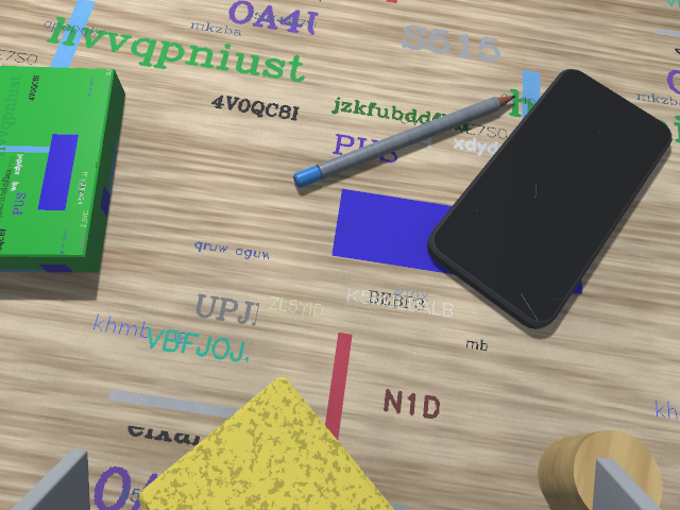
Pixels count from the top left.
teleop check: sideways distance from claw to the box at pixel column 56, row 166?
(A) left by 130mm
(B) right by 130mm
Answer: A
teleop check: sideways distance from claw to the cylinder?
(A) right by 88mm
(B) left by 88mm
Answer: A
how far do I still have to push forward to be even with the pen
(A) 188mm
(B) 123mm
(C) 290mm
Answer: A
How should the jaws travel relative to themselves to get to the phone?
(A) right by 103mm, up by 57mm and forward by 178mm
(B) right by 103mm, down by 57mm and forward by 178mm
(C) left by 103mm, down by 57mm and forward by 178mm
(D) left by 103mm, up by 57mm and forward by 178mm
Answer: A
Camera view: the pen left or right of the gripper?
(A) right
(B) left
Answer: A
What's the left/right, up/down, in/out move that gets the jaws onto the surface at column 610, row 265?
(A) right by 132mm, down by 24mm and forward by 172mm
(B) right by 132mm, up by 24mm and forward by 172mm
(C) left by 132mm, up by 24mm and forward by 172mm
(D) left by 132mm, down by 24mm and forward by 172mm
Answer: B
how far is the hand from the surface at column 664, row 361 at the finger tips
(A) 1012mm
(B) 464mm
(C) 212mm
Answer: C
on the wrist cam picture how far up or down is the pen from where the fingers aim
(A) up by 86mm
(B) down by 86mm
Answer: A
